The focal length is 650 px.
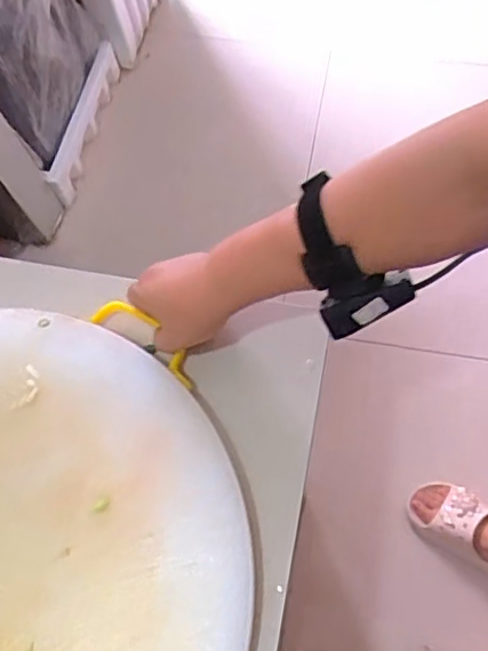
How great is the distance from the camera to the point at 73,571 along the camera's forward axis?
469mm

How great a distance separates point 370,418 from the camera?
4.393 feet

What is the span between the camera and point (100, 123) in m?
1.67

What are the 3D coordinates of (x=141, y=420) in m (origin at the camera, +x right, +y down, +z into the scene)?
(-0.078, 0.072, 0.508)

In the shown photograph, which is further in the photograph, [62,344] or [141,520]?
[62,344]

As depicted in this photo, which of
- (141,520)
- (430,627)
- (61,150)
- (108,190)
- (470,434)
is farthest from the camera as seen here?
(108,190)

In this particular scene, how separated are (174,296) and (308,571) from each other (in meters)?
0.89

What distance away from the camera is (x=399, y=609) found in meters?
1.20

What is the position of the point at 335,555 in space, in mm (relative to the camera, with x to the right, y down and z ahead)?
(173, 429, 1250)

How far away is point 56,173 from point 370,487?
3.299ft

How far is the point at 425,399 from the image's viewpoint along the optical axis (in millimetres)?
1351

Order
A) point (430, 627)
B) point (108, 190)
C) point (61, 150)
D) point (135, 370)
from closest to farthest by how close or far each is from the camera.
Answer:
1. point (135, 370)
2. point (430, 627)
3. point (61, 150)
4. point (108, 190)

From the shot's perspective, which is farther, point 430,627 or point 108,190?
point 108,190

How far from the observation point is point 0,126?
1.28 metres

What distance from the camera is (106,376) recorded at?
0.52 metres

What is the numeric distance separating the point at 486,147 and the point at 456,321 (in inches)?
40.33

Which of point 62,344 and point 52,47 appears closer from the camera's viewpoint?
point 62,344

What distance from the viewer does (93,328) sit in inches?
21.24

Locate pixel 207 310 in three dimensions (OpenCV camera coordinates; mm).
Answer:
(-27, -12, 480)

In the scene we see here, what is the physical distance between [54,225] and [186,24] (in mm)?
698

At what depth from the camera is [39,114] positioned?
139.1 centimetres

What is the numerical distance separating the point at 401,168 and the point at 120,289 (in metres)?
0.29

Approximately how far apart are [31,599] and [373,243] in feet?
1.09
